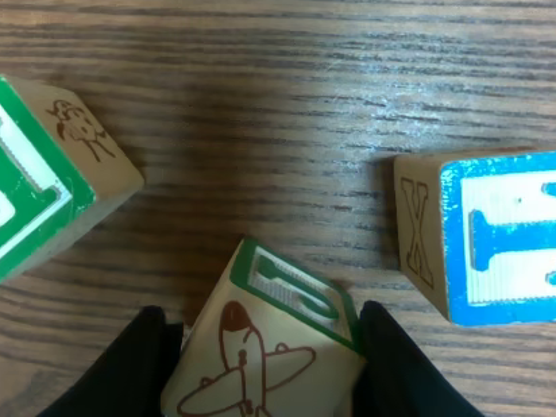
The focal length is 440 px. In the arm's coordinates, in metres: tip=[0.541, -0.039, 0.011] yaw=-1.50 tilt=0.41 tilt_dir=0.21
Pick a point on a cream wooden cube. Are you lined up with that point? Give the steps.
Cream wooden cube: at (271, 360)
Going straight down, the gripper lands at: (243, 330)
Offset right in the image ≈ 0.006 m
Offset up in the image ≈ 0.006 m (measured in the arm's xy plane; from this camera angle, the point appears below the landing spot)
Image right, in the arm's axes = (cos(yaw), sin(yaw)) = (cos(-1.50), sin(-1.50)) = (0.071, -0.997)
Image up, in the arm's axes = (-sin(yaw), cos(yaw)) = (0.997, 0.071)
Move = offset right × image right + offset up × image up = 0.006 × (0.071, -0.997) + 0.006 × (0.997, 0.071) = (0.006, -0.006) m
Target = tip + move = (0.541, -0.039) + (0.006, -0.006) = (0.547, -0.045) m
Distance to move = √(0.006² + (-0.006)²) = 0.008 m
Lined up (within 0.02 m)? 0.008 < 0.02, so yes
